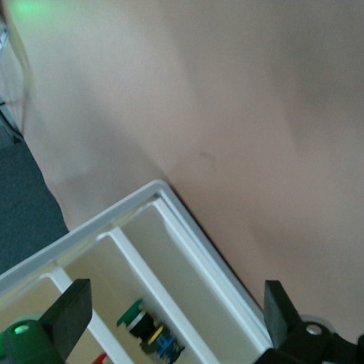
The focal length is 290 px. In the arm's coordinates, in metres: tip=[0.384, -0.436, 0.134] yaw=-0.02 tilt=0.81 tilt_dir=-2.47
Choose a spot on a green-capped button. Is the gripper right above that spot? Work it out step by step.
Green-capped button: at (133, 315)
Spot straight below the gripper: (285, 187)
Error right in the image ≈ -0.113 m
Error up in the image ≈ -0.167 m
Image right, in the arm's axes = (cos(yaw), sin(yaw)) = (cos(-0.02), sin(-0.02)) = (1.000, -0.020)
Image up, in the arm's axes = (-sin(yaw), cos(yaw)) = (0.020, 1.000)
Move = error right · image right + error up · image up = -0.113 · (1.000, -0.020) + (-0.167) · (0.020, 1.000) = (-0.116, -0.165) m
Target = tip + move = (0.384, -0.436) + (-0.116, -0.165) = (0.268, -0.601) m
Length of the move = √((-0.116)² + (-0.165)²) = 0.202 m
Lined up (within 0.02 m)? 0.202 ≥ 0.02, so no
